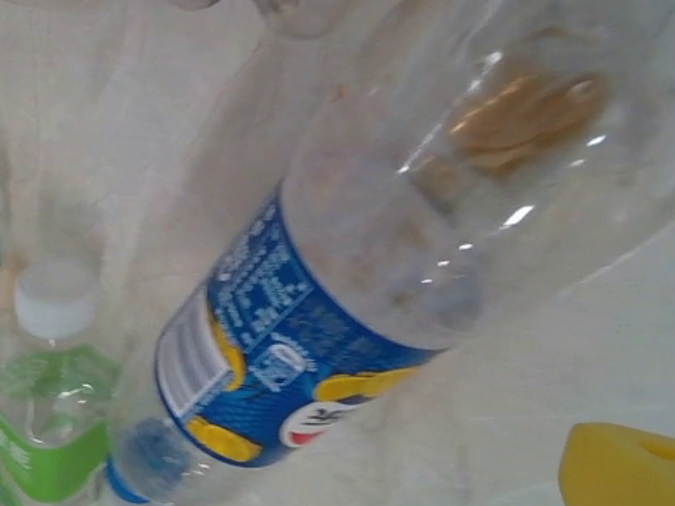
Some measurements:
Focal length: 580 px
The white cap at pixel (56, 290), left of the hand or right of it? Easy: left.
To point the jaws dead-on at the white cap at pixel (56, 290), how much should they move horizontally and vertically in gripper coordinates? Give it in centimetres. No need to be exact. It's 8 centimetres left and 5 centimetres down.
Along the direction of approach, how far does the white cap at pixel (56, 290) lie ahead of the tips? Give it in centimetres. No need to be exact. About 13 centimetres along the axis.
